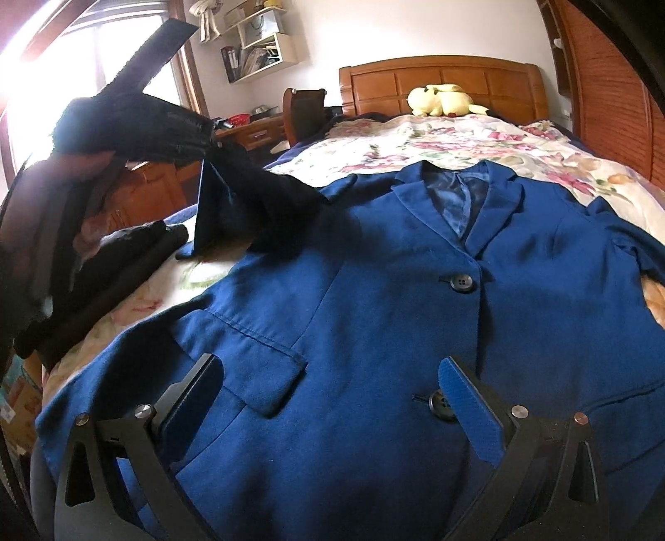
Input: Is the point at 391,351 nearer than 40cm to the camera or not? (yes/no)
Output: Yes
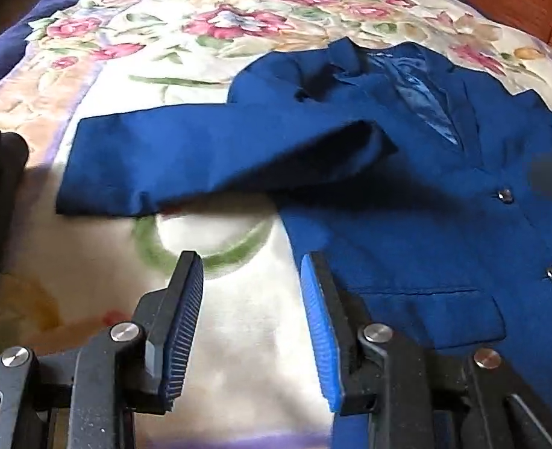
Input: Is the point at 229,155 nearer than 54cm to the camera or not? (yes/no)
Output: Yes
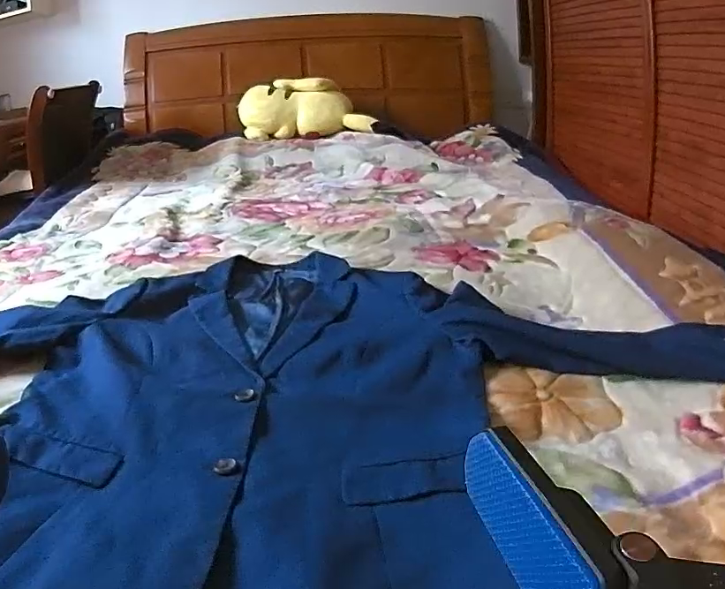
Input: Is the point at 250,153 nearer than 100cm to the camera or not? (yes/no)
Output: No
